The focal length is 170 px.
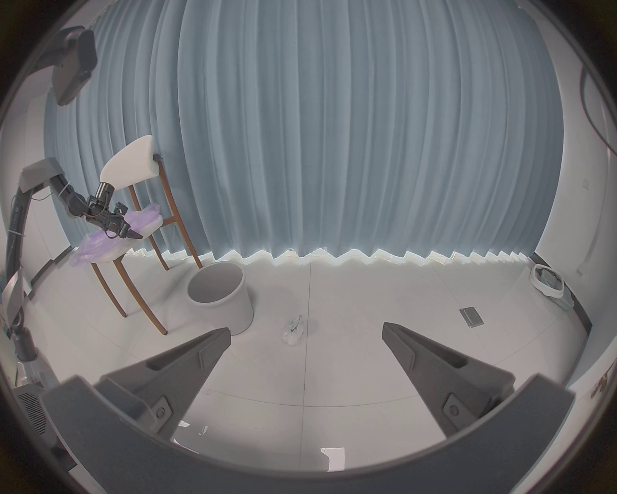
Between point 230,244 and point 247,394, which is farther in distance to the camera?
point 230,244

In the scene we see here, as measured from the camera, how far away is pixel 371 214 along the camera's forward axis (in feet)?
2.795

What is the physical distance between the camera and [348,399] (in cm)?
40.0

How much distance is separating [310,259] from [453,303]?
0.829m

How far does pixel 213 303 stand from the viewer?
46.0cm

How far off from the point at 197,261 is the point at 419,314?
1175mm

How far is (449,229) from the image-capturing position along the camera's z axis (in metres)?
0.817

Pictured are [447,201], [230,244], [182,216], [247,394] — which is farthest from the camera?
[230,244]

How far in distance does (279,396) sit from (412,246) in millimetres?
1010

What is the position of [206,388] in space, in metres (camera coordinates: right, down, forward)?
(-0.348, 0.484, 0.415)

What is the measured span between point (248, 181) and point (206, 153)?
29.0cm

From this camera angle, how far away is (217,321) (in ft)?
1.710

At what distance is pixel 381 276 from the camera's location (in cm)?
84.9

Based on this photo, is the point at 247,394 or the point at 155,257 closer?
the point at 247,394

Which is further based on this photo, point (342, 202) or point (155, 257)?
point (155, 257)

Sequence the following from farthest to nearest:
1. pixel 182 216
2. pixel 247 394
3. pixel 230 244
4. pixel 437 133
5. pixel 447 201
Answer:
pixel 230 244 → pixel 182 216 → pixel 447 201 → pixel 437 133 → pixel 247 394

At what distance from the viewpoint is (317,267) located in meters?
0.944

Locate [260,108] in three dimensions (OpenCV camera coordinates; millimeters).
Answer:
(-200, -605, 576)

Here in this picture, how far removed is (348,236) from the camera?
0.936m

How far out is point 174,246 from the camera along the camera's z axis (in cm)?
100.9

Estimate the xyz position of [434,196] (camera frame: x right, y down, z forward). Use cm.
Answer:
(68.8, -27.6, 73.5)

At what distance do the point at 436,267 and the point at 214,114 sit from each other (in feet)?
4.867

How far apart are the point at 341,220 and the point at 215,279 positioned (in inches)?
25.90
